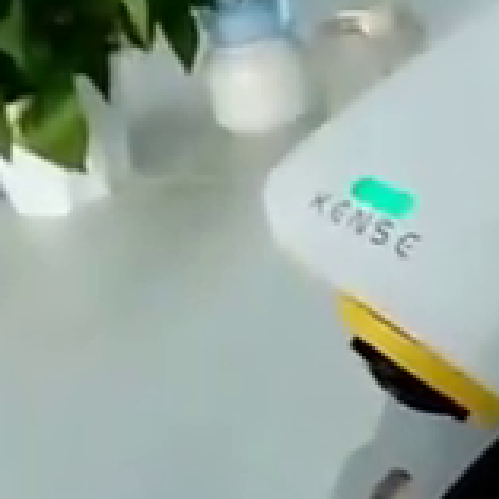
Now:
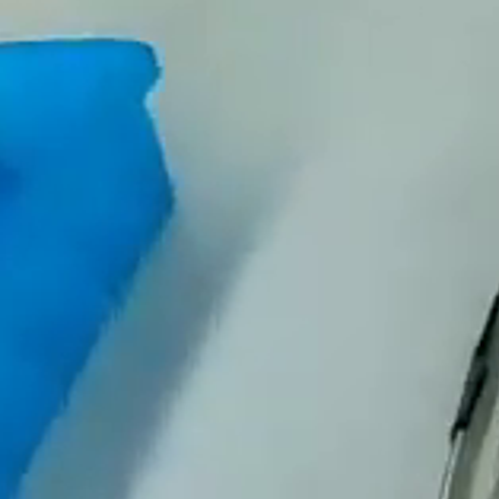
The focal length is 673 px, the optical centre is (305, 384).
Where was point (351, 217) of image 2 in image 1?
out of view
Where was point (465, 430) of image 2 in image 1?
out of view
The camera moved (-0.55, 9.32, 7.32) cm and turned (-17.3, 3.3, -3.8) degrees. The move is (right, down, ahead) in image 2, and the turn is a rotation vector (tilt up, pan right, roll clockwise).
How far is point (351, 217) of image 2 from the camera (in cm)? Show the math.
Match in image 1: out of view, so can't triangulate
Depth ≈ 19.0 cm
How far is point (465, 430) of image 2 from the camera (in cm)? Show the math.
Match in image 1: out of view, so can't triangulate
Depth ≈ 15.5 cm
